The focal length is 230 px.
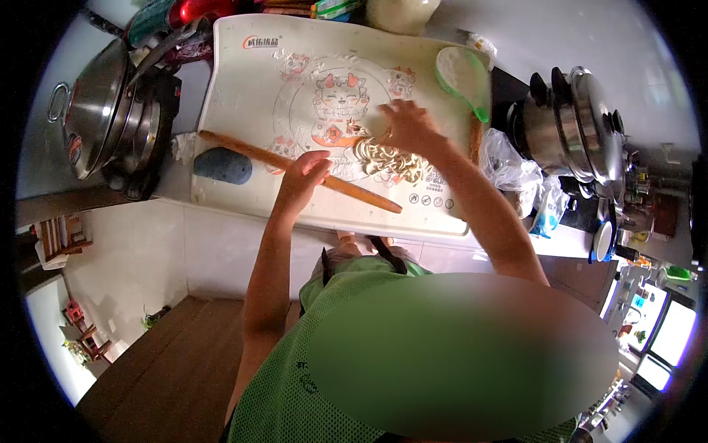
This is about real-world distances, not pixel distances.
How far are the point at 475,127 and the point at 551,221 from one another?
1.259 ft

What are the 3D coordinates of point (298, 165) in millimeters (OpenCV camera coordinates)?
(-103, -77, 357)

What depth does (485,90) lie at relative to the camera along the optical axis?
0.438 m

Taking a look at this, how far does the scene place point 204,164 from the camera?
17.22 inches

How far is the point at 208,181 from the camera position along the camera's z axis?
1.472ft

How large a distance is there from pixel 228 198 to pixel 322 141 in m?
0.257

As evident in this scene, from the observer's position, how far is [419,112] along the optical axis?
0.353 metres

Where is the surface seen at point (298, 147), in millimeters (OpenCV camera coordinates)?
(-134, -138, 458)

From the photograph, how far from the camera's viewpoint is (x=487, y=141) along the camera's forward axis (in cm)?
44.8

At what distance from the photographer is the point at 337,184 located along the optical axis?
45.7 cm

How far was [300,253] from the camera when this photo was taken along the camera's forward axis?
124.4 centimetres

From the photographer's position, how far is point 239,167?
0.449 m

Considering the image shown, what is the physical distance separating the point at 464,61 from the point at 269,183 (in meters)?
0.532

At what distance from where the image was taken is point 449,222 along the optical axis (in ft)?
1.704

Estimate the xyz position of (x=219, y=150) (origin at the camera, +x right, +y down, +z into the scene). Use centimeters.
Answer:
(-33.0, -14.2, 43.8)
